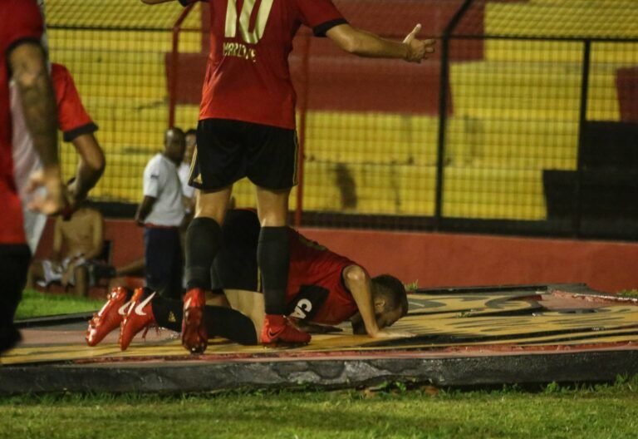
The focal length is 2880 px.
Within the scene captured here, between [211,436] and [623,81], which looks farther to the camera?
[623,81]

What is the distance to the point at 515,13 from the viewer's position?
32.0 meters

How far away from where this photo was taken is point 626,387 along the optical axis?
13.6 m

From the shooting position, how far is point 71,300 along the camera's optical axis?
86.9 ft

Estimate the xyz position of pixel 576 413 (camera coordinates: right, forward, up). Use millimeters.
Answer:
(1099, 12289, -827)

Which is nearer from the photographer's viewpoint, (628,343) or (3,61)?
(3,61)

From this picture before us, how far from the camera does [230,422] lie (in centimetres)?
1153

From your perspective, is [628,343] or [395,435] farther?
[628,343]

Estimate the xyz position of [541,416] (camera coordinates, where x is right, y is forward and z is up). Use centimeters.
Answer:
(93, 1213, -83)

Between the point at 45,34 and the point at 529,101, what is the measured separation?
820 inches

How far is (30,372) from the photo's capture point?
1282cm

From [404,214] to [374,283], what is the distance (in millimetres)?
12643

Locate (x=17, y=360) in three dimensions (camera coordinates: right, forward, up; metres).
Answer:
(-1.42, 13.60, -0.66)

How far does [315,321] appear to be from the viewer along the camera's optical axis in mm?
15703

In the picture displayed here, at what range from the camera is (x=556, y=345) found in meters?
14.2

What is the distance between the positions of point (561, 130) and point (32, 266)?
5306 mm

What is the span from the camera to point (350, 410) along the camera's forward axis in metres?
12.3

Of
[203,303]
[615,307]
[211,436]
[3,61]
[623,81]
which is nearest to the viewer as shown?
[3,61]

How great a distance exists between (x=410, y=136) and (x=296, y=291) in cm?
1416

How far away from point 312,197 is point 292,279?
44.4 feet

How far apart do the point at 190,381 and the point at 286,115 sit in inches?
78.1

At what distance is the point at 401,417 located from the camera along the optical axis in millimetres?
11953

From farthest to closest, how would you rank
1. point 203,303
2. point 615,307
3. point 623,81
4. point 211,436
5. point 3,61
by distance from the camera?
point 623,81 → point 615,307 → point 203,303 → point 211,436 → point 3,61
